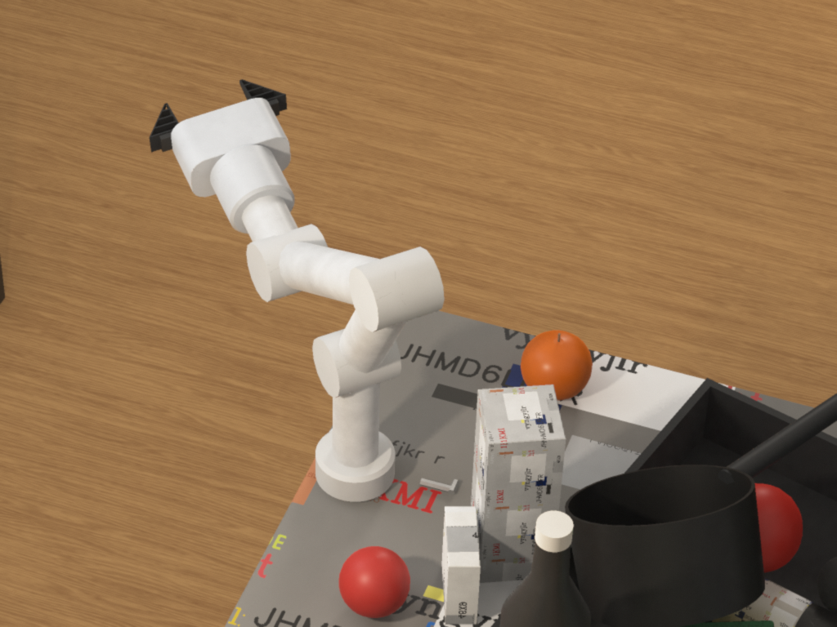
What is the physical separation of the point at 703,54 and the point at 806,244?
0.498 metres

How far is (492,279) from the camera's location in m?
3.789

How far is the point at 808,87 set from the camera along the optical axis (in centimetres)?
416.2

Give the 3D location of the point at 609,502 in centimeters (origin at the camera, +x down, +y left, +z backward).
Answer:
(17.4, -17.5, -230.2)

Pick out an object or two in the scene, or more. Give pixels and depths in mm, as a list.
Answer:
- pot [681,553]: 2153 mm
- box [460,565]: 2282 mm

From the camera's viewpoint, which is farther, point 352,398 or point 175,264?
point 175,264

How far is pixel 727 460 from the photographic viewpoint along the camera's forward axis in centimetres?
249.9

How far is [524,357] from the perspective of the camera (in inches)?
99.87

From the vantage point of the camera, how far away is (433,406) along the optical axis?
2.547m

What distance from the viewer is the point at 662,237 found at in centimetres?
387.2

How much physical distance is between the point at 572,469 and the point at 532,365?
0.116 meters

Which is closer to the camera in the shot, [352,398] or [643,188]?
[352,398]

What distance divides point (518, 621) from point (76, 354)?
5.515ft

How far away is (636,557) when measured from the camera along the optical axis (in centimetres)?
215.9

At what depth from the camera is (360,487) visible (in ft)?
7.971

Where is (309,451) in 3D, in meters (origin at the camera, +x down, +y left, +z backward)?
(0.194, 0.153, -3.513)

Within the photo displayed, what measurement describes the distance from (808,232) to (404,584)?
1739 mm

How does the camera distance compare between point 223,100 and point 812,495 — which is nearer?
point 812,495
